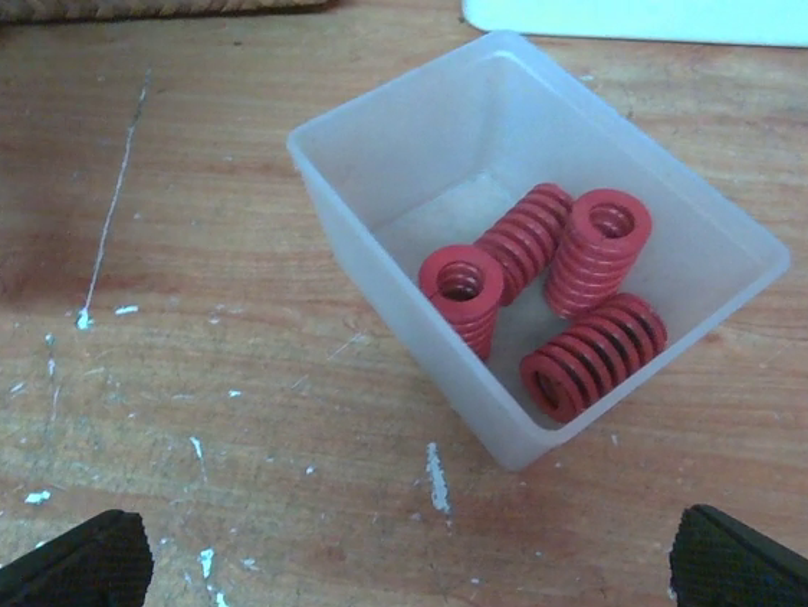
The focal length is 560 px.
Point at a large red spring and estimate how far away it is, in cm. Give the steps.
Location: (568, 374)
Edges: (535, 399), (653, 309)
Apparent size = sqrt((653 - 535)^2 + (399 - 309)^2) = 148 px
Actual size ≈ 5.6 cm
Distance from the camera = focal length * actual size / apparent size = 560 * 5.6 / 148 = 21.2 cm
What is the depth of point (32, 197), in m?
0.283
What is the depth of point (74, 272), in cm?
26.2
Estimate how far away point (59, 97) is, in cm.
31.5
